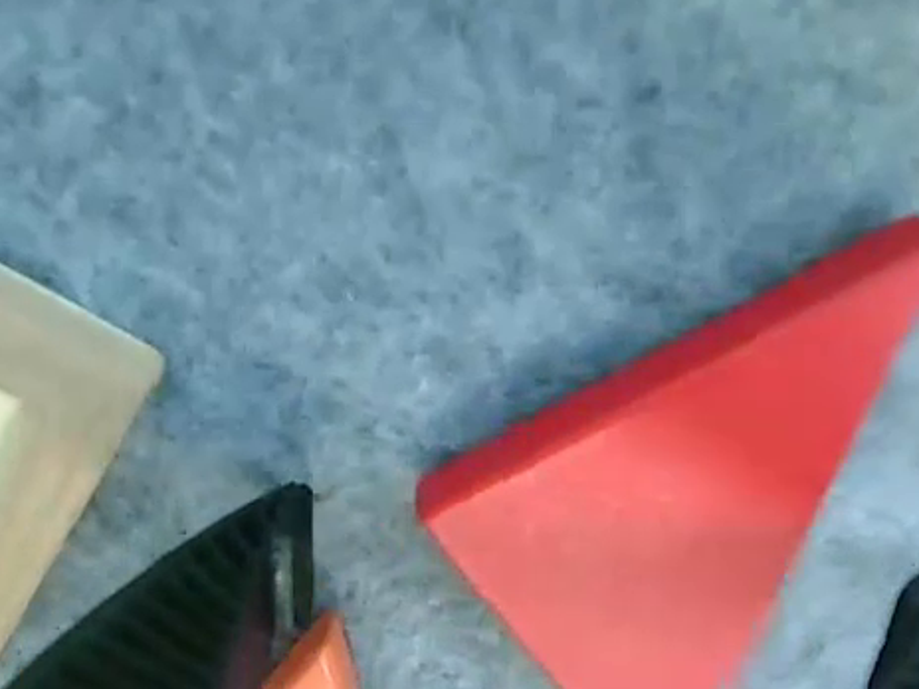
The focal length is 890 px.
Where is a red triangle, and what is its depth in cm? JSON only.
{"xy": [682, 503], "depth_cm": 10.6}
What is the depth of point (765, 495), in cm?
10.5
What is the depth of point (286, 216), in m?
0.105
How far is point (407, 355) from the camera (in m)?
0.113
